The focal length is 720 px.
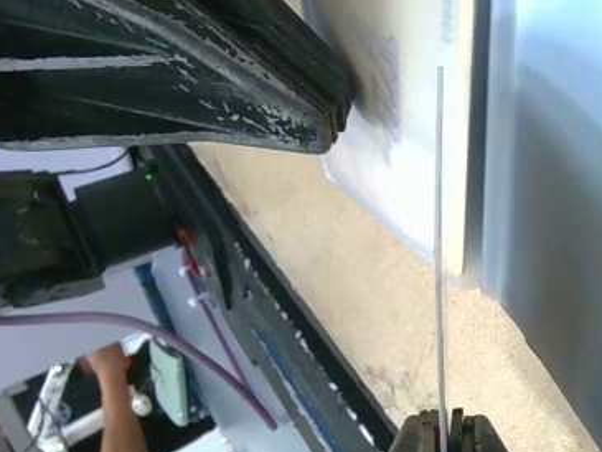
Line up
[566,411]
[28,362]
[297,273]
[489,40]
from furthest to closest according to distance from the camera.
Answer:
[28,362]
[297,273]
[566,411]
[489,40]

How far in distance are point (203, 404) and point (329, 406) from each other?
718mm

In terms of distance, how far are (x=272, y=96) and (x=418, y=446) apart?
8.2cm

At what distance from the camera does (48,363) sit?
4.269 ft

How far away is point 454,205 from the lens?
149 mm

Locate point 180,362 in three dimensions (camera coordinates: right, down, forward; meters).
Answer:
(-0.158, 0.187, 1.030)

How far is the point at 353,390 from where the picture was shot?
36.9 cm

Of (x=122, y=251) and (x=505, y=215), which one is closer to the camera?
(x=505, y=215)

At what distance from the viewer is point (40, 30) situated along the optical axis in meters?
0.161

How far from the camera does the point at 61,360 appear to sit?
130.4cm

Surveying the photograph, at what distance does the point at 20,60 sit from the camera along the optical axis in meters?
0.160

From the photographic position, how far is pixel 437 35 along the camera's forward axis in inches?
5.18

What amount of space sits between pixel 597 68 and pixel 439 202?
6.1cm

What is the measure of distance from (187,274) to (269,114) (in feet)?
1.692

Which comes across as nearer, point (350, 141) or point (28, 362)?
point (350, 141)

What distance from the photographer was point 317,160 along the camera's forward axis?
0.918 ft

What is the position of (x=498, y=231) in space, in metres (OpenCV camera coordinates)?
(0.041, 0.001, 0.144)

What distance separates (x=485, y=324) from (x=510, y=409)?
0.096 ft

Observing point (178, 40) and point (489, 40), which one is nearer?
point (489, 40)

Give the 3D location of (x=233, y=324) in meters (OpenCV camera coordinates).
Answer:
(-0.047, 0.074, 0.557)

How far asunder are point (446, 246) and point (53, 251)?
40.7cm

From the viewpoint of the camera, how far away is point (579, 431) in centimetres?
17.2

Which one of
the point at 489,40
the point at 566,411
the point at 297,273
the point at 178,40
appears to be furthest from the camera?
the point at 297,273
